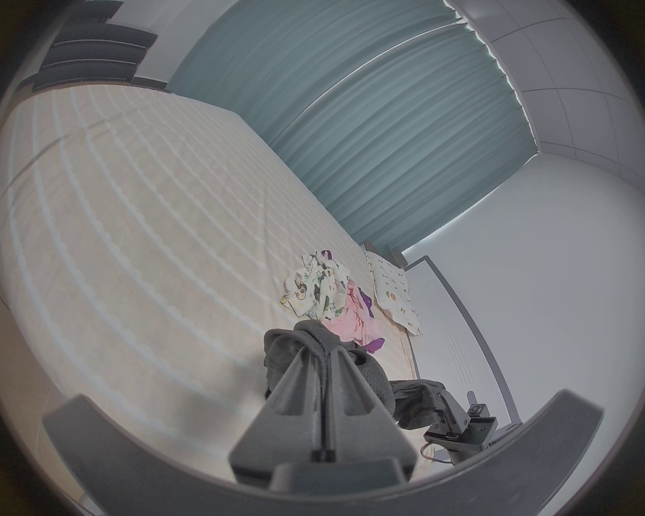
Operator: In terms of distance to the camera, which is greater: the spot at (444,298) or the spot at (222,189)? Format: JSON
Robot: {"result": "spot at (444,298)"}
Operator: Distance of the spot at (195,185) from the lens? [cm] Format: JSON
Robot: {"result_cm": 38.5}
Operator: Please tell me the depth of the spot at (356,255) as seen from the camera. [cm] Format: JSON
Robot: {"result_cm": 123.4}
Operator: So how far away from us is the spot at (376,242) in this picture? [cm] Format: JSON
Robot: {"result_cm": 185.5}
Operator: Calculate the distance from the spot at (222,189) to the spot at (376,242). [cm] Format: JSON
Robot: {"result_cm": 165.5}
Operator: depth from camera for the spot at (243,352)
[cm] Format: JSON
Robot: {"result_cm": 27.4}
